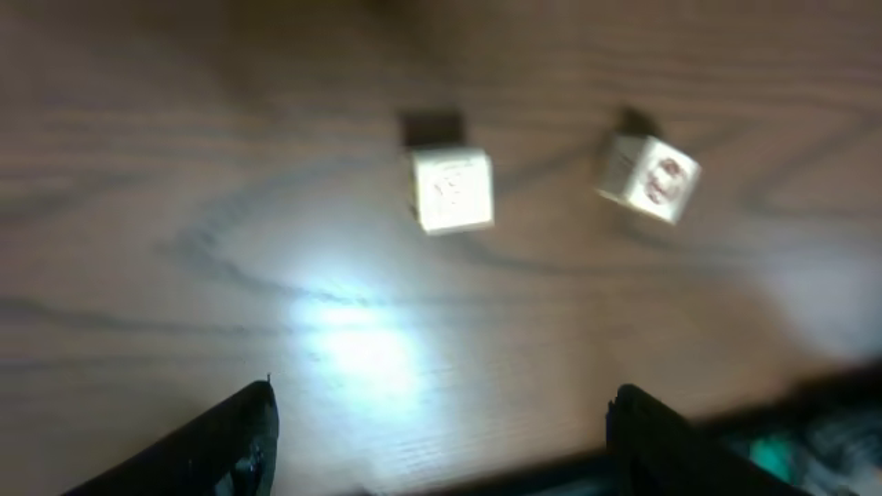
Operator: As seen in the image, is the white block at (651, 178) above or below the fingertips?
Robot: Above.
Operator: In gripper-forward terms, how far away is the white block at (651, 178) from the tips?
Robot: ~5.1 inches.
